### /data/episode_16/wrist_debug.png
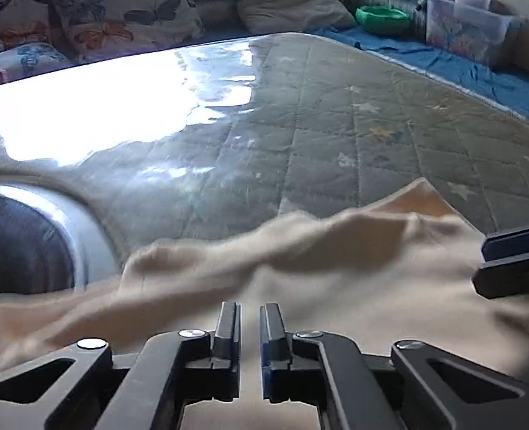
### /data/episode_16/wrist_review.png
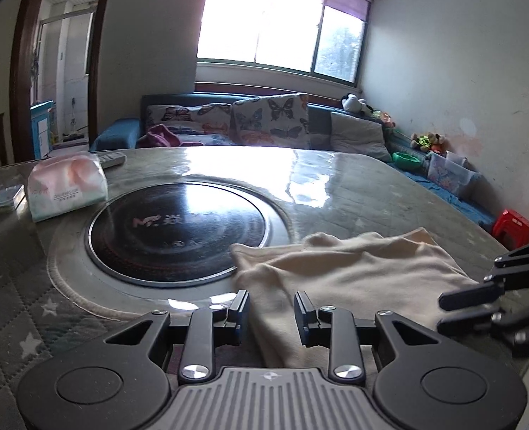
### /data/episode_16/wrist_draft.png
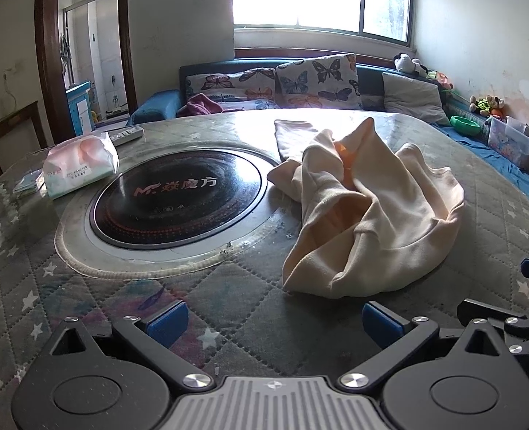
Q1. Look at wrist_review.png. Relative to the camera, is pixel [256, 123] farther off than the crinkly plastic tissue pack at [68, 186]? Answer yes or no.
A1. Yes

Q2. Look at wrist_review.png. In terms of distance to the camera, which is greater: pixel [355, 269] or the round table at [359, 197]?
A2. round table at [359, 197]

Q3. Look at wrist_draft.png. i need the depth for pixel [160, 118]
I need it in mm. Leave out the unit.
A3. 1229

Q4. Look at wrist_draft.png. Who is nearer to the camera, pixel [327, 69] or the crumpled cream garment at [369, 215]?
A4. crumpled cream garment at [369, 215]

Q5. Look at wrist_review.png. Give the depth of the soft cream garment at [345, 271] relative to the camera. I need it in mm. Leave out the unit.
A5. 241

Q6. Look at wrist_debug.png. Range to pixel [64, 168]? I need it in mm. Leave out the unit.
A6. 327

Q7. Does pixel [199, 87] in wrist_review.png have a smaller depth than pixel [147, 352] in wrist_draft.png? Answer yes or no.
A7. No

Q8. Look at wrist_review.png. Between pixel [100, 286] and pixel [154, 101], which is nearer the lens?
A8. pixel [100, 286]

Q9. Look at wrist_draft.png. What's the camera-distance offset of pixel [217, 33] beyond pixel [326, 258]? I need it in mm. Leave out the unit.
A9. 1508

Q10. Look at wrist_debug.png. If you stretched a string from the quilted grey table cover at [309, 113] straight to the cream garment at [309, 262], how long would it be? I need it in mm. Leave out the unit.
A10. 251

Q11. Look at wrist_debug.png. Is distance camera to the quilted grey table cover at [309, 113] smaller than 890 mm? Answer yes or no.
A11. Yes

